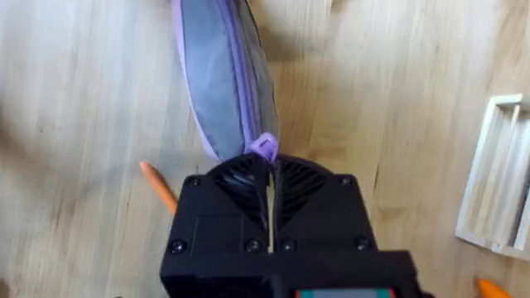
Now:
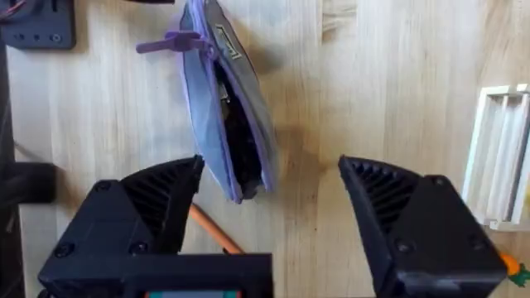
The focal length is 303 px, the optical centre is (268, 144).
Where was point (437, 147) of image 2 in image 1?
[439, 153]
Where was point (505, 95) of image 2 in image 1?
[517, 105]
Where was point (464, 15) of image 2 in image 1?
[480, 16]
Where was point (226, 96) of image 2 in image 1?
moved
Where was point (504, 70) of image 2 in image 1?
[514, 83]
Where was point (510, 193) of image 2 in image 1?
[514, 215]
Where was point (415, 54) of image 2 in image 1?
[427, 46]
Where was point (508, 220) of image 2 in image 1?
[511, 244]
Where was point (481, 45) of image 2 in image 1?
[494, 52]
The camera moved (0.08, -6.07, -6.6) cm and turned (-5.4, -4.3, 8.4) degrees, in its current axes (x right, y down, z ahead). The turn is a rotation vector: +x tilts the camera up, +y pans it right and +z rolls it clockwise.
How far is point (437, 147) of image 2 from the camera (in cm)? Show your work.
Same point in image 1: (439, 153)
Lens distortion: small
Without the rotation = (439, 153) rotated by (5.4, 4.3, -8.4) degrees = (469, 96)
Parallax in y = 96 − 147 = -51 px
Pixels from centre = 96 − 144 = -48 px
Depth = (focal length × move down − pixels from centre × move ahead) / parallax = (303 × (-6.07) − (-48) × (-6.6)) / (-51) = (-1839.21 − 316.8) / (-51) = -2156.01 / (-51) = 42.3 cm
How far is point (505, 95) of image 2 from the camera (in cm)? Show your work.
Same point in image 1: (517, 105)
Lens distortion: small
Without the rotation = (517, 105) rotated by (5.4, 4.3, -8.4) degrees = (553, 30)
Parallax in y = 30 − 95 = -65 px
Pixels from centre = 30 − 144 = -114 px
Depth = (focal length × move down − pixels from centre × move ahead) / parallax = (303 × (-6.07) − (-114) × (-6.6)) / (-65) = (-1839.21 − 752.4) / (-65) = -2591.61 / (-65) = 39.9 cm
